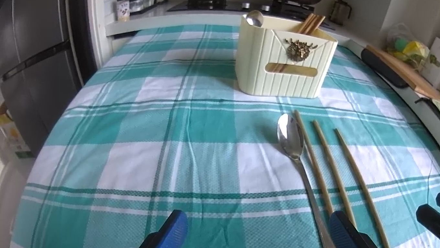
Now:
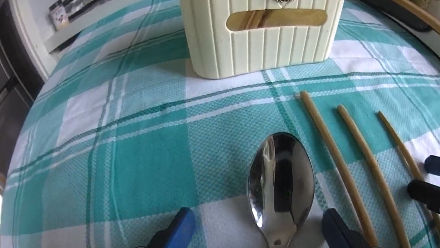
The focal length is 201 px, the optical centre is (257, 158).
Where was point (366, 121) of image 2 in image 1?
[328, 130]
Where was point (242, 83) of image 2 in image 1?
[265, 100]
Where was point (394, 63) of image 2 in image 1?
[364, 106]
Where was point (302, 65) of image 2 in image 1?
[299, 98]
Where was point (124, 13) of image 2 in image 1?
[181, 29]
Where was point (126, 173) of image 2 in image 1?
[197, 123]
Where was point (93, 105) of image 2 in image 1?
[170, 87]
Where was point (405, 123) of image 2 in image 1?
[355, 137]
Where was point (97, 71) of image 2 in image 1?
[168, 67]
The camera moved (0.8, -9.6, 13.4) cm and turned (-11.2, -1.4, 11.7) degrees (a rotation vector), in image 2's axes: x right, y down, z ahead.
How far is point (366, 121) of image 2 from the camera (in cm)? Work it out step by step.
Match in image 1: (328, 130)
Lens distortion: too large to triangulate
Estimated depth ≈ 16.0 cm
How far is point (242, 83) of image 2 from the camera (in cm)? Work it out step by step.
Match in image 1: (265, 100)
Lens distortion: small
Without the rotation = (265, 100) rotated by (11.2, 1.4, -11.7) degrees = (254, 54)
Parallax in y = 54 - 83 = -29 px
Pixels from centre = 54 - 158 = -104 px
Depth = (focal length × move down - pixels from centre × move ahead) / parallax = (201 × (-9.6) - (-104) × 13.4) / (-29) = (-1929.6 - (-1393.6)) / (-29) = -536 / (-29) = 18.5 cm
